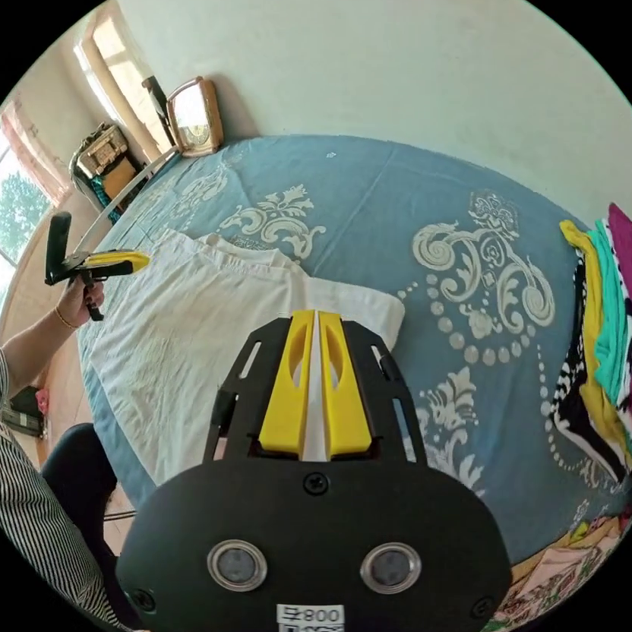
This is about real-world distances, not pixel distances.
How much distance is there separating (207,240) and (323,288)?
32.8 cm

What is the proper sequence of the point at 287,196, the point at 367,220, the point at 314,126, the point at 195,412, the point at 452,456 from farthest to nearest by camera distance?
1. the point at 314,126
2. the point at 287,196
3. the point at 367,220
4. the point at 195,412
5. the point at 452,456

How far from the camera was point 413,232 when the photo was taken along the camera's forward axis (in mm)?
333

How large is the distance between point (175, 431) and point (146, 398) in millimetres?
103

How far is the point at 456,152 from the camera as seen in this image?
1.289ft

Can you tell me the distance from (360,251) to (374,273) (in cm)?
5.0

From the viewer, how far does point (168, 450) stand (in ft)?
0.848

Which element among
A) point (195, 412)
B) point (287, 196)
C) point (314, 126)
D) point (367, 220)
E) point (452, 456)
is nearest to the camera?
point (452, 456)

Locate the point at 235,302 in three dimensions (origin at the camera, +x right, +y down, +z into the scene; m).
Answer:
(-0.137, -0.023, 0.349)

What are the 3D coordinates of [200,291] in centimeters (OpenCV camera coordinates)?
(-22.6, -4.9, 38.3)

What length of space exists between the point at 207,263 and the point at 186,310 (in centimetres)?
10.8

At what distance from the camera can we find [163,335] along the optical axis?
36.2 centimetres

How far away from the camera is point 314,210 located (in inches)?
16.16

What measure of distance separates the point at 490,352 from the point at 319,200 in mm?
420

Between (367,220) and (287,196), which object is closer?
(367,220)

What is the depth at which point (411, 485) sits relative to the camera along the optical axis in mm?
42

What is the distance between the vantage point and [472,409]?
20.4 centimetres

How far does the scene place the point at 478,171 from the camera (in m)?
0.371

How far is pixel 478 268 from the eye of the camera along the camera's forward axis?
279 mm

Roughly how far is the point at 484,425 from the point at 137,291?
760mm

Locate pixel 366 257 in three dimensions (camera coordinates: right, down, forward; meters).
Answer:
(0.081, -0.094, 0.333)

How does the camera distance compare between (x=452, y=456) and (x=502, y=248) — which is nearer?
(x=452, y=456)

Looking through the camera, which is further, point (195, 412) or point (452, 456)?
point (195, 412)
